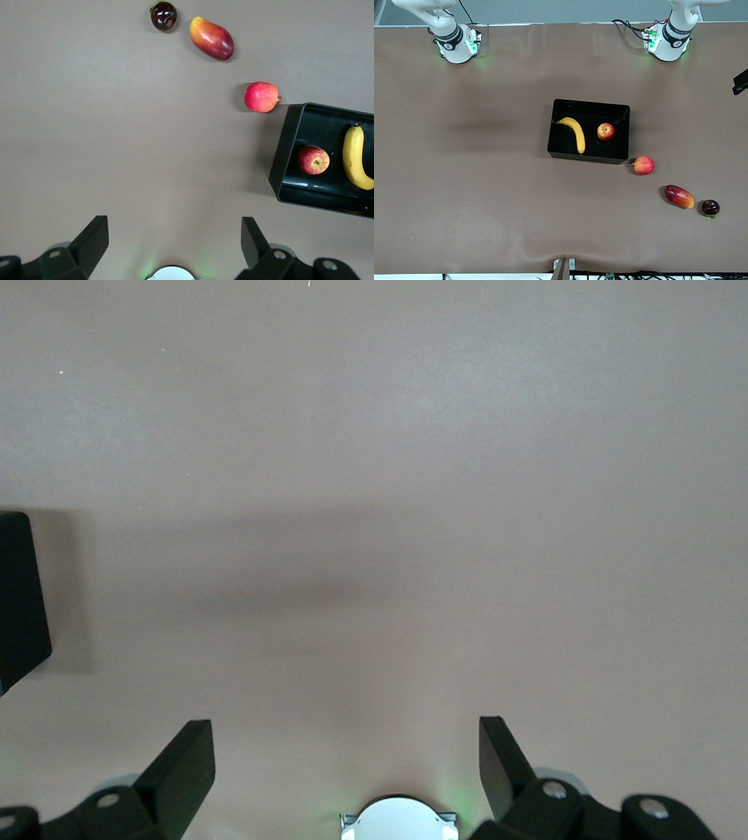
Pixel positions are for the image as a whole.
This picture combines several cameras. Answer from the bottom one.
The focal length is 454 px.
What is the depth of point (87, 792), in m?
0.742
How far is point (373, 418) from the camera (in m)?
0.569
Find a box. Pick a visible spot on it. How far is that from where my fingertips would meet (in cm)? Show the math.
Where the fingertips would meet: pixel (346, 725), depth ≈ 16.4 cm
Box: pixel (17, 595), depth ≈ 59.5 cm
Forward = object depth − fingertip depth = 59.5 − 16.4 = 43.1 cm
Right of the fingertips ≈ -46.6 cm
Down from the fingertips ≈ -1.5 cm
Distance = √(forward² + right² + down²) = √(43.1² + (-46.6)² + (-1.5)²) = 63.5 cm
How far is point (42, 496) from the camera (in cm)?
61.3
